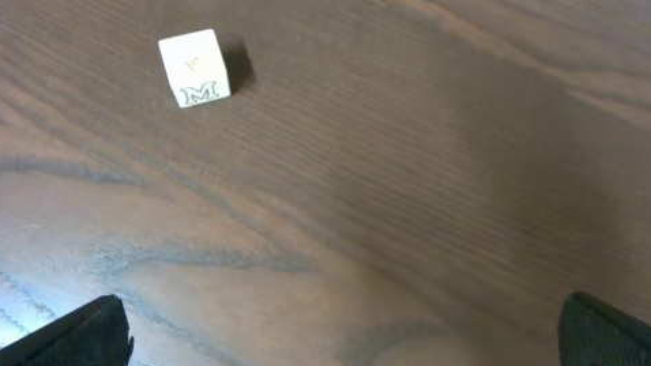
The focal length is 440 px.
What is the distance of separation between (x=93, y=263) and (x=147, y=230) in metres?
0.03

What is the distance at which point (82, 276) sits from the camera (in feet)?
0.76

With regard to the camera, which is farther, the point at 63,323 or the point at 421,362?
the point at 421,362

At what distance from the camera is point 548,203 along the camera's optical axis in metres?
0.27

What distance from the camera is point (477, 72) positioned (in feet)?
0.96

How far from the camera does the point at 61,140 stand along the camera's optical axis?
248 millimetres

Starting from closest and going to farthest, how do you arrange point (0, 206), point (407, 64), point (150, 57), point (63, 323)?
point (63, 323) → point (0, 206) → point (150, 57) → point (407, 64)

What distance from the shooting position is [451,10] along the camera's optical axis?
0.995 ft

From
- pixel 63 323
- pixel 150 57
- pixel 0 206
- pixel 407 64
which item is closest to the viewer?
pixel 63 323

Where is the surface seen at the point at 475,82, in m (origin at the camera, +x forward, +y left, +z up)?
(0.290, -0.101, 0.068)

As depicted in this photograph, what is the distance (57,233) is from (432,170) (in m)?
0.21

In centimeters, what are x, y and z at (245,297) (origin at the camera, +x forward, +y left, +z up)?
(23.8, 4.2, -6.1)

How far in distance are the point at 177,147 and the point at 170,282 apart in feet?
0.25

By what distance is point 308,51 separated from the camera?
28.1cm

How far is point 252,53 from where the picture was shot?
276mm

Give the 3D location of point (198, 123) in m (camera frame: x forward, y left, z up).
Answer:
(0.260, 0.074, 0.035)

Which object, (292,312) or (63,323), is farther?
(292,312)

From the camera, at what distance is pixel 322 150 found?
265mm

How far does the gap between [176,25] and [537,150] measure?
24.4 centimetres

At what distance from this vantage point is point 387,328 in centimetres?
24.3

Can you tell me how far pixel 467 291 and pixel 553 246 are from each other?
0.209 ft

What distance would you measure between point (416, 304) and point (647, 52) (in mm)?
259

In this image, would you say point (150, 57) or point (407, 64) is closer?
point (150, 57)
